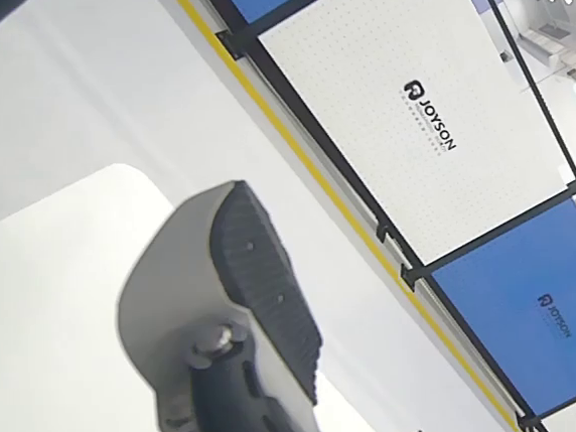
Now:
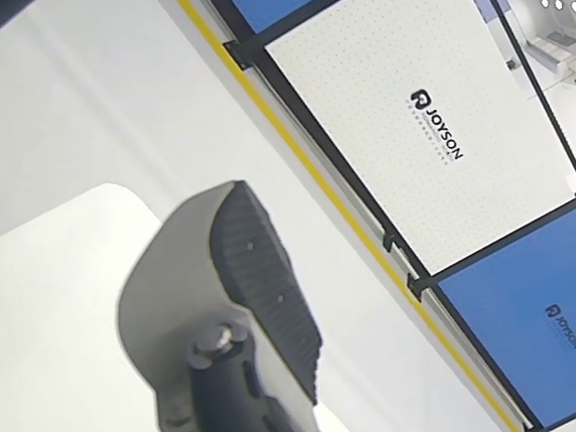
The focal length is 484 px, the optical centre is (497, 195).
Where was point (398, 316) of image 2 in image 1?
[392, 305]
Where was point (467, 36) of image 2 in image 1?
[461, 27]
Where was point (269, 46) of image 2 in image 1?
[262, 36]
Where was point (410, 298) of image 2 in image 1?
[403, 288]
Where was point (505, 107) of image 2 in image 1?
[497, 98]
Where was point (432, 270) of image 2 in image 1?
[425, 260]
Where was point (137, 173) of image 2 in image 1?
[133, 162]
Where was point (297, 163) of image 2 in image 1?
[291, 154]
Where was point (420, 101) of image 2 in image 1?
[413, 91]
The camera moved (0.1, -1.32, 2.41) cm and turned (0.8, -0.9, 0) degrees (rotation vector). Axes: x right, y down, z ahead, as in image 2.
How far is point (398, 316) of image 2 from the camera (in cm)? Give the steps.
Same point in image 1: (392, 305)
Lens distortion: small
With the camera's turn undone = (392, 305) rotated by (-0.8, 0.9, 0) degrees = (400, 312)
Shift in y = 312 - 316 = -4 px, too small to triangulate
Depth ~ 241.5 cm
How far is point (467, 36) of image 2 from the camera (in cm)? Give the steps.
Same point in image 1: (461, 27)
Lens distortion: small
With the camera's turn undone = (461, 27) rotated by (-0.8, 0.9, 0) degrees = (469, 35)
Shift in x = 469 - 467 = 2 px, too small to triangulate
Depth ~ 227.0 cm
